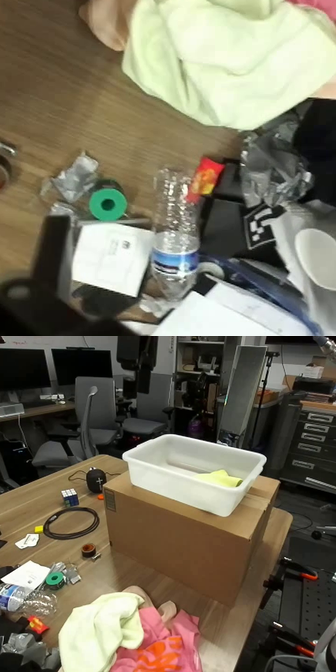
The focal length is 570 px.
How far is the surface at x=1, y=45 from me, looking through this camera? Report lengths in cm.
About 65.8 centimetres.
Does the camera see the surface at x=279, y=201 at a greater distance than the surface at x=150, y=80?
Yes
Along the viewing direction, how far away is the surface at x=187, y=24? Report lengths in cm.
60.3 centimetres or so.
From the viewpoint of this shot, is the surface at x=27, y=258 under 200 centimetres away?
Yes
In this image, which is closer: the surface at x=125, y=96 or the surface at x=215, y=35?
Pretty sure it's the surface at x=215, y=35.
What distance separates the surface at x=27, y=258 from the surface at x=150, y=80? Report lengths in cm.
About 32.1 centimetres.
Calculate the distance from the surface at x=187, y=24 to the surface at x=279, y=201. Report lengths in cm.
About 28.6 centimetres apart.
